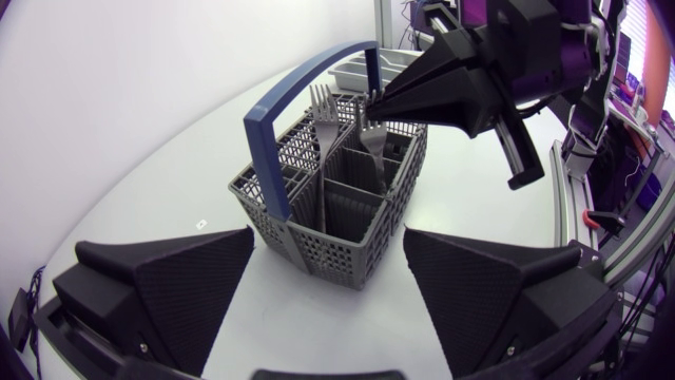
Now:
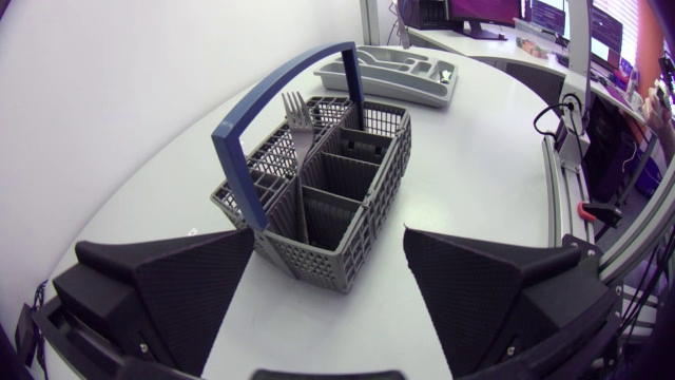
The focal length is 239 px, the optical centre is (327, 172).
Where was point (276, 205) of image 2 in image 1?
[298, 196]
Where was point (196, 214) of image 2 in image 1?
[206, 206]
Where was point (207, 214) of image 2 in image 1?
[217, 207]
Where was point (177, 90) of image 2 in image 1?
[190, 81]
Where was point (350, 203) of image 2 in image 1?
[373, 197]
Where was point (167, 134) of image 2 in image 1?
[177, 125]
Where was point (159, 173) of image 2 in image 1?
[168, 164]
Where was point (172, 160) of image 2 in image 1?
[181, 152]
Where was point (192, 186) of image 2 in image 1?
[202, 177]
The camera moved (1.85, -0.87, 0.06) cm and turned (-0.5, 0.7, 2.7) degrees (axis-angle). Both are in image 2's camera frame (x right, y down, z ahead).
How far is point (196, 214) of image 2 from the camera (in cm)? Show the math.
In image 1: (206, 206)
Lens distortion: too large to triangulate
Estimated depth ≈ 37.3 cm
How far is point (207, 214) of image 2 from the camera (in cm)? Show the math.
In image 1: (217, 207)
Lens distortion: too large to triangulate
Estimated depth ≈ 36.9 cm
